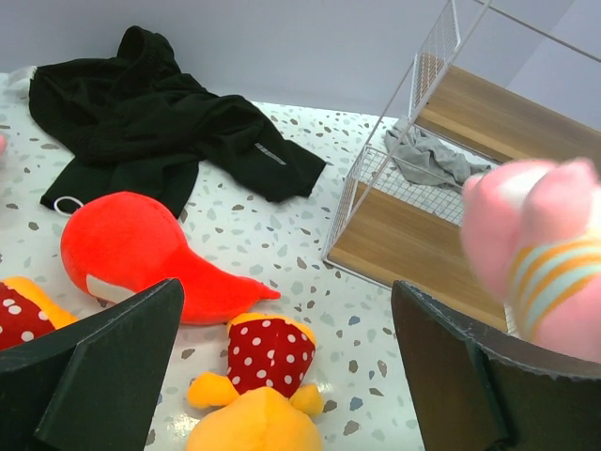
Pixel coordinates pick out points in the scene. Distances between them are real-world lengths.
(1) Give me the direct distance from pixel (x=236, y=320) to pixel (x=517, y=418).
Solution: 34cm
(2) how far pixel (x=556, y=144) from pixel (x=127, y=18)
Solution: 63cm
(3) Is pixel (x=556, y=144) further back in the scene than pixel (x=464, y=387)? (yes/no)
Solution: Yes
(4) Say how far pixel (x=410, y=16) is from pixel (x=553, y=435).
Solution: 80cm
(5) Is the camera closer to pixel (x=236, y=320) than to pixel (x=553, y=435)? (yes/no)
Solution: No
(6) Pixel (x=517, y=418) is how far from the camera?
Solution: 6cm
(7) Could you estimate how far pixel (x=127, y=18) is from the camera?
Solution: 56cm
